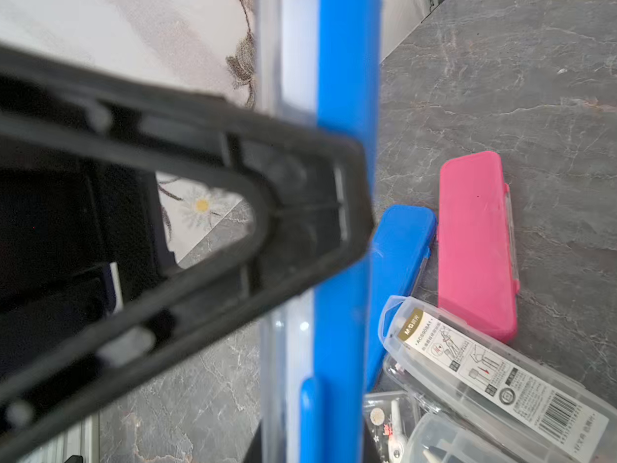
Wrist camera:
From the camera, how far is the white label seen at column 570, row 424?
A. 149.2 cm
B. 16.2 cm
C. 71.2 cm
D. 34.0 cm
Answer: B.
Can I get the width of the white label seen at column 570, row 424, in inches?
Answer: 0.9 in
